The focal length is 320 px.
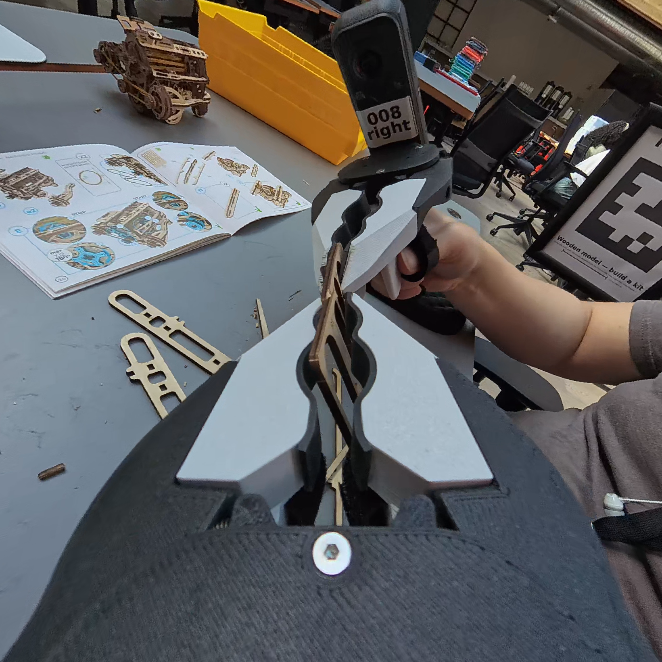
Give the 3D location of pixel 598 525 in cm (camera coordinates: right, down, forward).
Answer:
(20.4, 14.8, 24.2)

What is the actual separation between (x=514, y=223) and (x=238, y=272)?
360.1 centimetres

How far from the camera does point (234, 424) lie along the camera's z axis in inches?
3.03

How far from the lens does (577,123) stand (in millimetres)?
2717

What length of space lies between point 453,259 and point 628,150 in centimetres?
61.1

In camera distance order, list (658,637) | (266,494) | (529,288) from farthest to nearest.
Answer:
1. (529,288)
2. (658,637)
3. (266,494)

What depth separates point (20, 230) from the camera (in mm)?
230

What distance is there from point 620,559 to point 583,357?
192 millimetres

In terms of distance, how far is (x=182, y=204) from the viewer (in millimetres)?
307

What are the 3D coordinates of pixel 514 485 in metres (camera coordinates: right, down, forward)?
(0.036, 0.030, 0.062)

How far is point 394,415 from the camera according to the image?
0.078m

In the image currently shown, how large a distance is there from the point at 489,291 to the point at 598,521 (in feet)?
0.663

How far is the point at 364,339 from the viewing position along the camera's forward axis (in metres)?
0.104

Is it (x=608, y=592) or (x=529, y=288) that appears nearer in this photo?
(x=608, y=592)

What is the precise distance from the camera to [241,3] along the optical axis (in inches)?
96.26

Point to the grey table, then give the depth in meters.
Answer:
[38, 359], 0.185 meters

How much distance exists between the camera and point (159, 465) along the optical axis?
0.069 meters

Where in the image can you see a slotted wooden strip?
(332,341)

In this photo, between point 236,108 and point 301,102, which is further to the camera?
point 236,108
